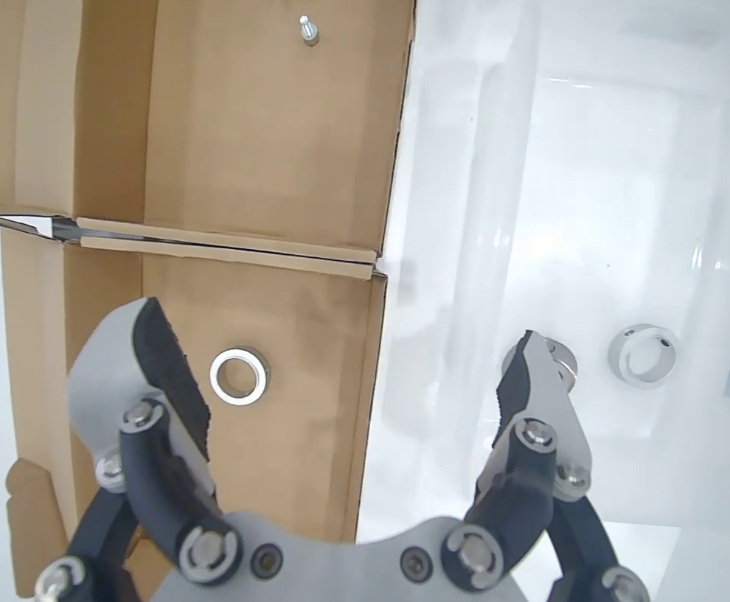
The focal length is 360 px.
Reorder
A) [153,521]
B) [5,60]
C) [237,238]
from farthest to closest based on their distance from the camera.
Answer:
[5,60], [237,238], [153,521]

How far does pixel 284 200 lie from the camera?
0.926 ft

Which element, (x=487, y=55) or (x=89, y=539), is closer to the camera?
(x=89, y=539)

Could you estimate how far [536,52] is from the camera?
0.864ft

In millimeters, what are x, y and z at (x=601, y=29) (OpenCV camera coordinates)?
(173, -199, 259)

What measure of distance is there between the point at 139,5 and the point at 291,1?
117 millimetres

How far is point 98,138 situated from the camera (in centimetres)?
23.7

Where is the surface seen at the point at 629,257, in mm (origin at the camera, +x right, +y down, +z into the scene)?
(202, -33, 277)

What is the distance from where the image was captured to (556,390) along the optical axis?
95 mm

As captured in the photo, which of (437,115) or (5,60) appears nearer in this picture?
(437,115)

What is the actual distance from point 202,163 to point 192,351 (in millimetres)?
159

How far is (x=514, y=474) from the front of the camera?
73 millimetres

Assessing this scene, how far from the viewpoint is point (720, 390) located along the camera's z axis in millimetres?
285

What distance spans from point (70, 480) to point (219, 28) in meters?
0.386

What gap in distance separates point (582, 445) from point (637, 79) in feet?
1.000

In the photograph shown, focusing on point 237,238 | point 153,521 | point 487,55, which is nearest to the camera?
point 153,521

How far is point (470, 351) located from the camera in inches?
11.48

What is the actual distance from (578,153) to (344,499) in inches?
13.45

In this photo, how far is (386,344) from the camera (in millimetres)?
293

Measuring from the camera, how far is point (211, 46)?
270 mm

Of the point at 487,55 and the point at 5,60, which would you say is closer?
the point at 487,55

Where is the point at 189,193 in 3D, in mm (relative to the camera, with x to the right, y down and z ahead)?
(-146, -90, 284)

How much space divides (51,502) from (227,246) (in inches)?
16.14
